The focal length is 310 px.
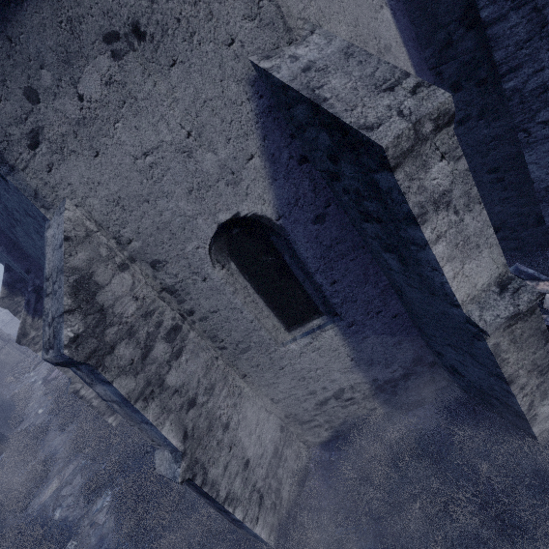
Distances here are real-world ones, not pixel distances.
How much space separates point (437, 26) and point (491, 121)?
5.12 ft

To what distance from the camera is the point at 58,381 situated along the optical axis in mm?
17070

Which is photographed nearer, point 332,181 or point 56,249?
point 332,181

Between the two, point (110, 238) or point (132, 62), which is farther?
point (110, 238)

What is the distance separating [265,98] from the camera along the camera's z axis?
292 centimetres

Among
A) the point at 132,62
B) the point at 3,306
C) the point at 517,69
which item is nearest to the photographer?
the point at 132,62

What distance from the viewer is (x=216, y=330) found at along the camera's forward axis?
4.34 m

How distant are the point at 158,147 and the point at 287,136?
135 cm

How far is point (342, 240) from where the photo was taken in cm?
359

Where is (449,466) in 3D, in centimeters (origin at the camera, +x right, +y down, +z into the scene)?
(215, 233, 382)

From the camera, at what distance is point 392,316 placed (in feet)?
13.4

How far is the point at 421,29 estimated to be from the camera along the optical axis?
4.03 meters

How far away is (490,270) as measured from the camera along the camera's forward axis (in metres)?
2.76

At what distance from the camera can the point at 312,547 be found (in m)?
4.00

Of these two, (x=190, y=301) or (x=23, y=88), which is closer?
(x=23, y=88)

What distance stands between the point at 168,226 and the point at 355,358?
10.1 ft

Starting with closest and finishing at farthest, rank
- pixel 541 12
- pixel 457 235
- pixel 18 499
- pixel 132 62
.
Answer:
1. pixel 457 235
2. pixel 132 62
3. pixel 541 12
4. pixel 18 499

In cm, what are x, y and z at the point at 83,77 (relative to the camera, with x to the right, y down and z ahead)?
(-182, -188, 293)

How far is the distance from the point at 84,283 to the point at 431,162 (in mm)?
3527

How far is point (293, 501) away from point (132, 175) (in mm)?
5029

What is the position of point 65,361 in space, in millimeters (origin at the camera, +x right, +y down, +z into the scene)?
(-2114, 876, 3256)

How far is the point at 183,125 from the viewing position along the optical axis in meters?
3.08

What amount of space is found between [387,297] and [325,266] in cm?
93
